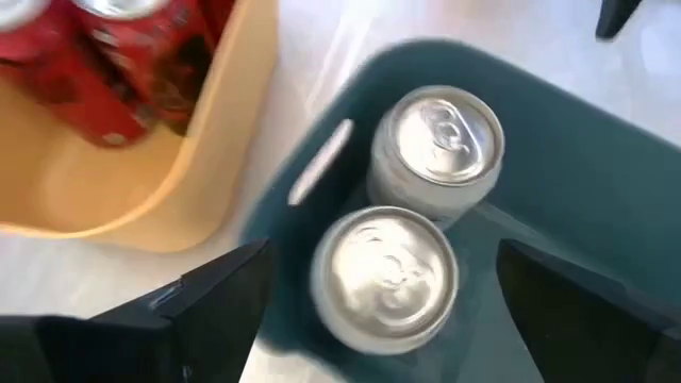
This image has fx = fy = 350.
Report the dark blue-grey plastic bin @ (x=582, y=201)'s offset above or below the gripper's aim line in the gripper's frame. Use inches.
down 1.1 inches

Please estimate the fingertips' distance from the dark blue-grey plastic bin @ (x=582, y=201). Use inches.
7.6 inches

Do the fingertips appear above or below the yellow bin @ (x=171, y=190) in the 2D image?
below

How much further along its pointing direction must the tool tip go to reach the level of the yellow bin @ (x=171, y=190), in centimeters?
4.8 centimeters

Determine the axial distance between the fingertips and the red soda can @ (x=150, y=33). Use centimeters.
11.1 centimeters

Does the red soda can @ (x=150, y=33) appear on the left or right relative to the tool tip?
left

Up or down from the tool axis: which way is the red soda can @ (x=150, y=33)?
up

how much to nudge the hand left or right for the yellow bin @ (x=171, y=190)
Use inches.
left 3.4 inches

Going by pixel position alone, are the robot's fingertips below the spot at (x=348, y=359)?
no

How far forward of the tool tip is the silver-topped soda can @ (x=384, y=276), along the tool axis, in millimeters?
19 millimeters

